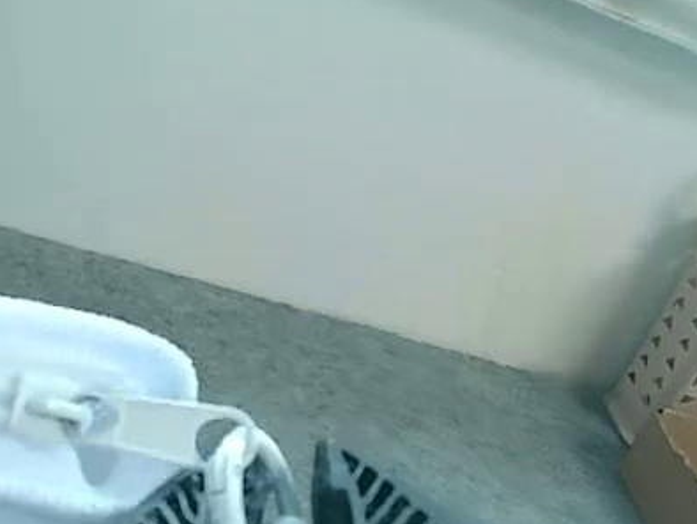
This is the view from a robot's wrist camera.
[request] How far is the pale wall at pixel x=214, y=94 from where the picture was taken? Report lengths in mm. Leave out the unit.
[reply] 510
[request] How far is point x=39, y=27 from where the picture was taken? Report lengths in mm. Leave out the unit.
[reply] 481
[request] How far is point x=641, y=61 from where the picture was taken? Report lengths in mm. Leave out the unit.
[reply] 537
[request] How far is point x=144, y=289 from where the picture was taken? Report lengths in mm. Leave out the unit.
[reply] 530
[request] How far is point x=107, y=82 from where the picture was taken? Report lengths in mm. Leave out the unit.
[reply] 499
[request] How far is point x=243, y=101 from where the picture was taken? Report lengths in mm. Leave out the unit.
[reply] 514
